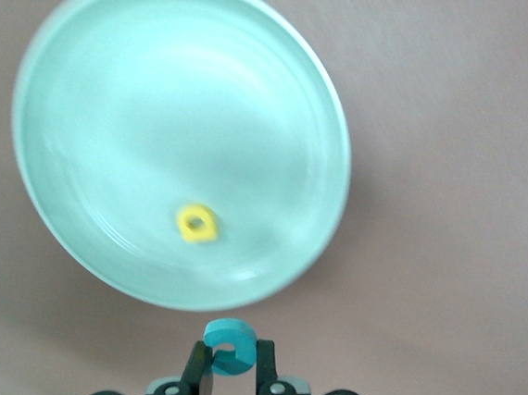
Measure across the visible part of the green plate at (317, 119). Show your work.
Physical size ≈ 19.6 cm
Edges: (17, 155), (349, 155)
Size in pixels = 349 − 17 = 332 px
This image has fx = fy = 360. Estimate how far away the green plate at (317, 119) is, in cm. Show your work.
Depth = focal length × physical size ÷ size in pixels = 360 × 19.6 ÷ 332 = 21.3 cm
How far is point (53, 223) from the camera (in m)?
0.23
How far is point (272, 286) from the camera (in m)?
0.23
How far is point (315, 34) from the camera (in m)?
0.20
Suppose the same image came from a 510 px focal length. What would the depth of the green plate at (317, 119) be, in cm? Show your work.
Depth = focal length × physical size ÷ size in pixels = 510 × 19.6 ÷ 332 = 30.1 cm
